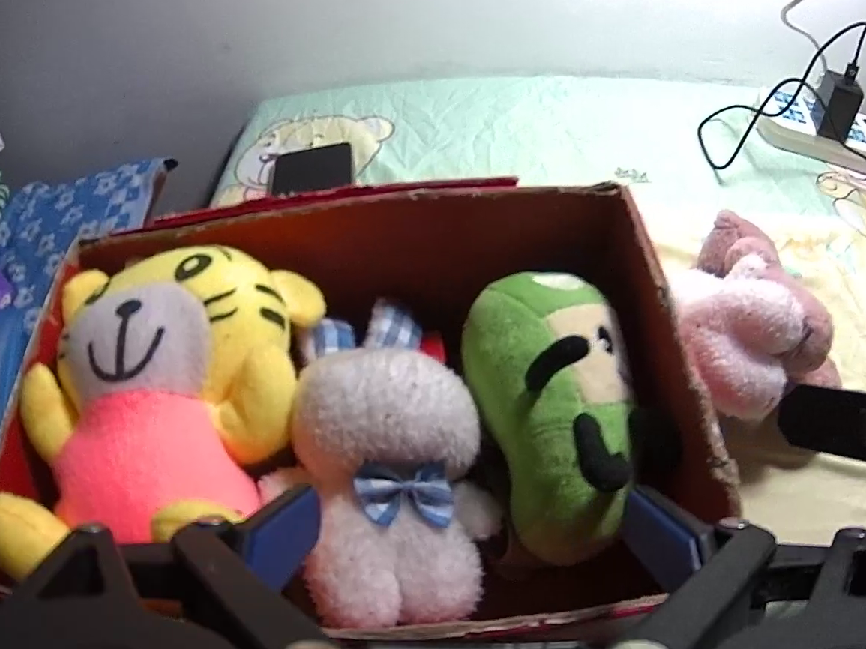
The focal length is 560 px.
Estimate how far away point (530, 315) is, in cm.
23.0
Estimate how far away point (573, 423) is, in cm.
19.5
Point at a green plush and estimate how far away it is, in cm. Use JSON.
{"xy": [550, 399], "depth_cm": 21.6}
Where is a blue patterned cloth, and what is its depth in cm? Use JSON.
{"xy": [63, 218], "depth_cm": 47.8}
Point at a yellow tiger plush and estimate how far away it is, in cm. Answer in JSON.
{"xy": [163, 368], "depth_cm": 19.4}
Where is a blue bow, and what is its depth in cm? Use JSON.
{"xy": [409, 490], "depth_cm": 20.7}
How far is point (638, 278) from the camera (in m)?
0.235
